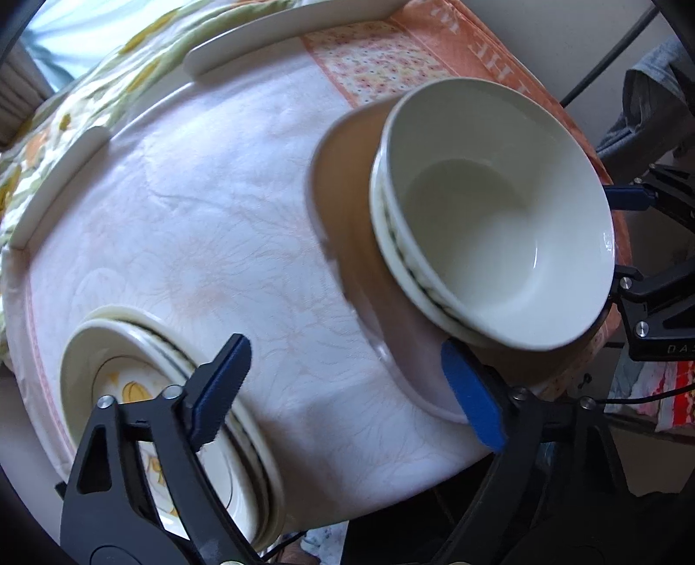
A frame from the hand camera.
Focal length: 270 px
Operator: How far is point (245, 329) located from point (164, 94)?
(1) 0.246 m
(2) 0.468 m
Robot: 1
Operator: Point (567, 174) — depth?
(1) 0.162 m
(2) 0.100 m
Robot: 2
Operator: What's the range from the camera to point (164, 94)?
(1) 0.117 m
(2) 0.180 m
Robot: 2
